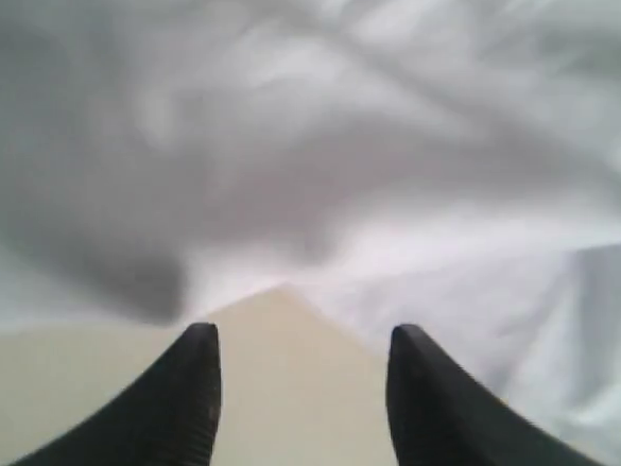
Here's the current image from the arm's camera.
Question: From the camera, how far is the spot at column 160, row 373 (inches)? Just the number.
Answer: 3.6

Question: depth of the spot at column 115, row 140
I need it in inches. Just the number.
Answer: 7.6

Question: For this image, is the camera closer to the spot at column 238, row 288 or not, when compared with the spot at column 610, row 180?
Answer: Yes

